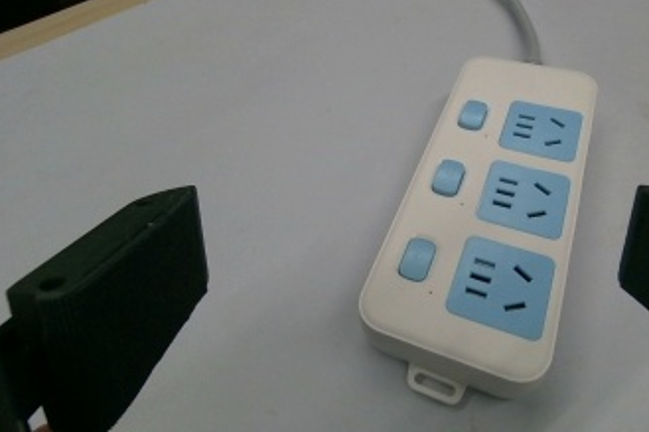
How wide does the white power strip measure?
Around 2.7 inches
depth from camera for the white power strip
Around 6.2 inches
